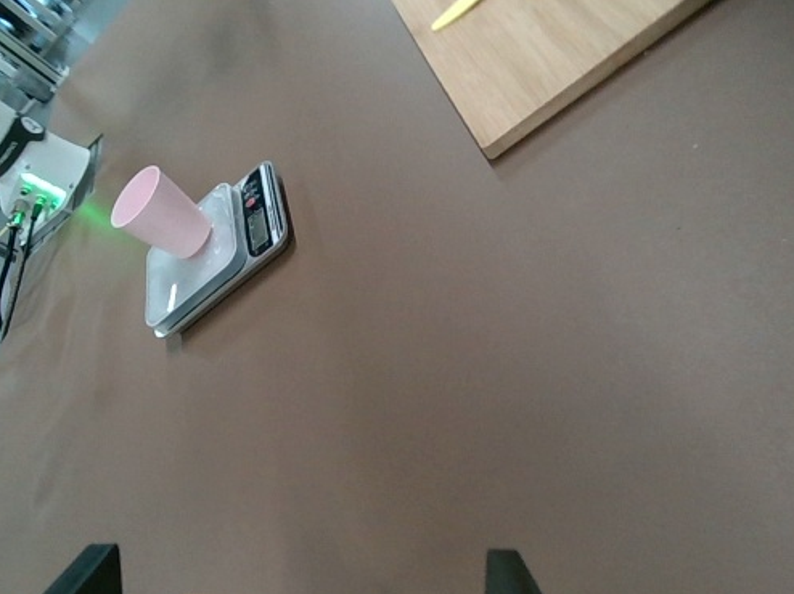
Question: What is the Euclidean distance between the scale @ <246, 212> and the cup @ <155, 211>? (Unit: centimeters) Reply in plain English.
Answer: The 3D distance between the scale @ <246, 212> and the cup @ <155, 211> comes to 10.5 cm.

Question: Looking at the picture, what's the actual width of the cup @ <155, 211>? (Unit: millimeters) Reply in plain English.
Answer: The cup @ <155, 211> measures 65 mm across.

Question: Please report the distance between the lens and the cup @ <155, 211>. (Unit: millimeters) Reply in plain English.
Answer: Measured from the camera, the cup @ <155, 211> is 625 mm away.

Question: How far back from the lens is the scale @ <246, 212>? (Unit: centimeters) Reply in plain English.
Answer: The scale @ <246, 212> has a depth from the camera of 68.9 cm.

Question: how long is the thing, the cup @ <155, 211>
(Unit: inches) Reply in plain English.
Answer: The object referred to as the cup @ <155, 211> is roughly 4.1 in long.

